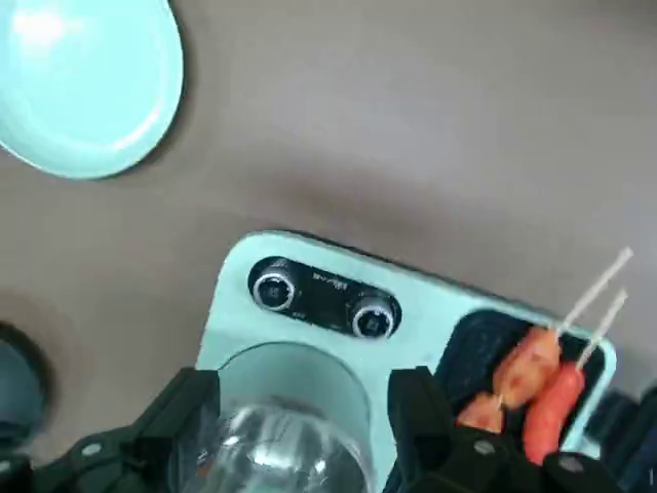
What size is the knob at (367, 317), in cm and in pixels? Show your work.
Actual size ≈ 3.4 cm
Endpoints: (351, 317), (393, 317)
Size in pixels = 393 - 351 = 42 px
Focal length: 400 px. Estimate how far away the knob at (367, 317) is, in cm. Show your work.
Distance = focal length × actual size / size in pixels = 400 × 3.4 / 42 = 32.4 cm
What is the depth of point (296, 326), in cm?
34.6
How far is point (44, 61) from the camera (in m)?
0.347
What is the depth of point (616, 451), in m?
0.328
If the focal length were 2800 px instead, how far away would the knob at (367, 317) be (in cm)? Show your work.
Distance = focal length × actual size / size in pixels = 2800 × 3.4 / 42 = 226.7 cm
